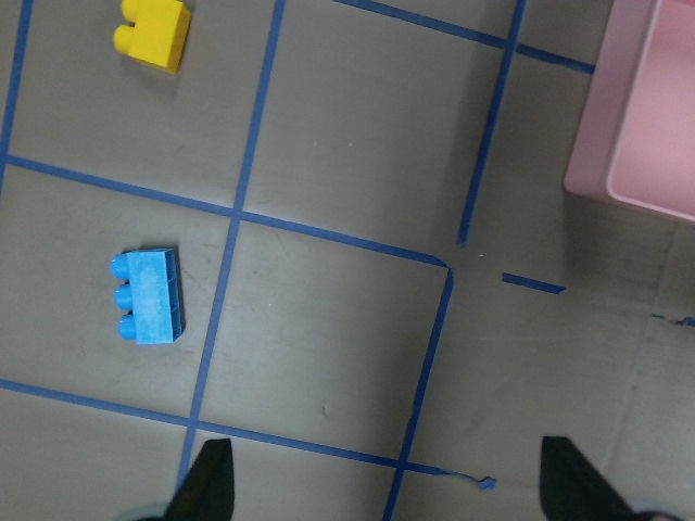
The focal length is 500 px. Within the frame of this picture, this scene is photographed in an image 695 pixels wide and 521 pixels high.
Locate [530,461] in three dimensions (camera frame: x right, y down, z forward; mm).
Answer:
(211, 234, 590)

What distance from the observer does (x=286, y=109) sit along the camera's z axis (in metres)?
0.519

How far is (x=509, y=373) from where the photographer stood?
573 millimetres

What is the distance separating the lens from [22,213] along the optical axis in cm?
51.7

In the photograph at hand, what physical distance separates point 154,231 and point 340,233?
195 millimetres

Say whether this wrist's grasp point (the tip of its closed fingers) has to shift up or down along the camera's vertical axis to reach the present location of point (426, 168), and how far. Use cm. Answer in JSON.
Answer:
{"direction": "up", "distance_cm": 15.8}

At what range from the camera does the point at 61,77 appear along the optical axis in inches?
19.77

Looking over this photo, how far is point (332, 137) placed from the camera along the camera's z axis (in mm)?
526

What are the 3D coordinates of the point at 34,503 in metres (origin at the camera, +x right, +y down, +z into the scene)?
(-0.353, 0.269, 0.558)

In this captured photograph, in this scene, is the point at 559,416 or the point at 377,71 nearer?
the point at 377,71

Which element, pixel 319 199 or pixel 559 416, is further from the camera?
pixel 559 416

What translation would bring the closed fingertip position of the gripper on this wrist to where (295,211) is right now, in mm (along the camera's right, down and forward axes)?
(-70, -112, 374)

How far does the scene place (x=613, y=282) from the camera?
56.7 centimetres

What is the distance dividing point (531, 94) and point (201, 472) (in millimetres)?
523

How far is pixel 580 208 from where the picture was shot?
0.554 metres

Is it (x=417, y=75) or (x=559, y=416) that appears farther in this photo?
(x=559, y=416)

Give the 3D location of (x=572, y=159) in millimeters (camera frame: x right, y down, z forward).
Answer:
(236, -110, 534)

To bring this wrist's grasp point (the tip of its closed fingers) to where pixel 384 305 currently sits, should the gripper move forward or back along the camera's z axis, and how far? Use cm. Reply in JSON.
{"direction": "forward", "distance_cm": 39.3}

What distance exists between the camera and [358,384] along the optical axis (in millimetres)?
564

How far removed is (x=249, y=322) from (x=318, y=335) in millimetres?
77

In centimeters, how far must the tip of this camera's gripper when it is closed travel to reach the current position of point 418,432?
44.2

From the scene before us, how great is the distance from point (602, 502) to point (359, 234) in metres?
0.441

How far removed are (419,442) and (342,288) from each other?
201 millimetres

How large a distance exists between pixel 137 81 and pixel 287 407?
0.377m

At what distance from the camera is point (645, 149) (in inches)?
21.59
